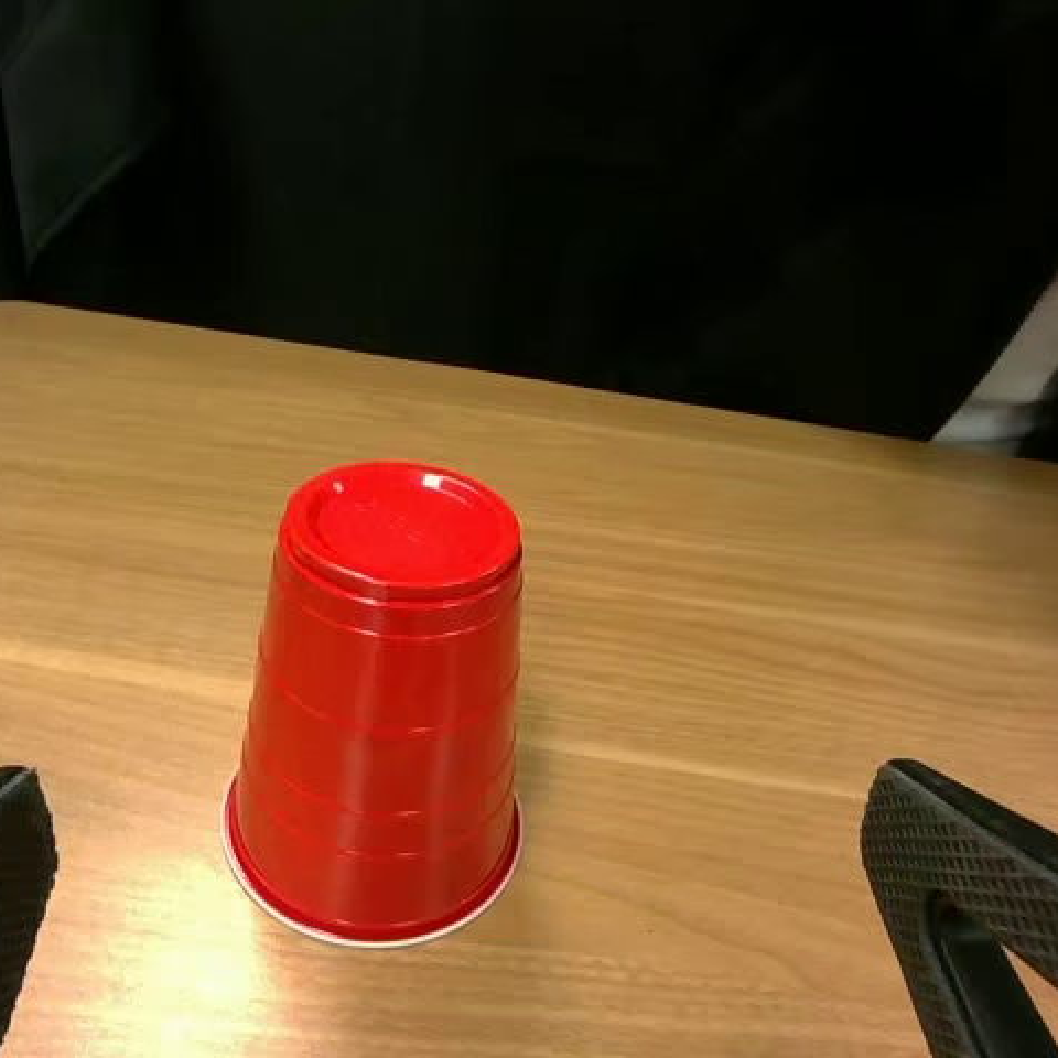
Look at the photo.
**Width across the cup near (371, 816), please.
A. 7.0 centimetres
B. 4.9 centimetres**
A.

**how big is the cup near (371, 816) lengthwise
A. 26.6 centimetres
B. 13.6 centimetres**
B.

